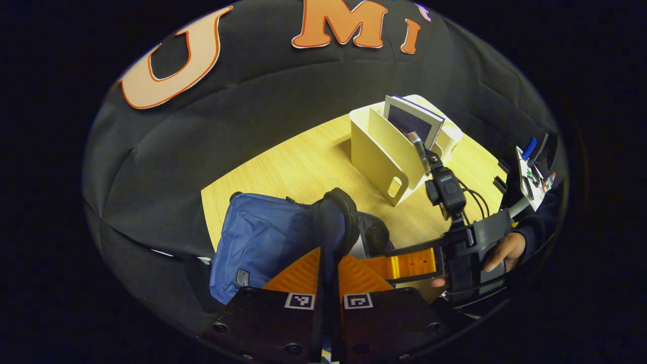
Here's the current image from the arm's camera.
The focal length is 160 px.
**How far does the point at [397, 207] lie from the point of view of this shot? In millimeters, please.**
It's roughly 436 mm from the lens.

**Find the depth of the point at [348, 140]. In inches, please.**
Depth: 24.4 in.

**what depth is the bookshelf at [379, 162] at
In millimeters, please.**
The depth is 391 mm.

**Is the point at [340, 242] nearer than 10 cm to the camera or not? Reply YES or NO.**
NO.

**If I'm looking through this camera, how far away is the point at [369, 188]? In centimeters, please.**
48.6 cm or so.

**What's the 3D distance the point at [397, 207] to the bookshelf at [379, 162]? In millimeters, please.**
Looks like 166 mm.

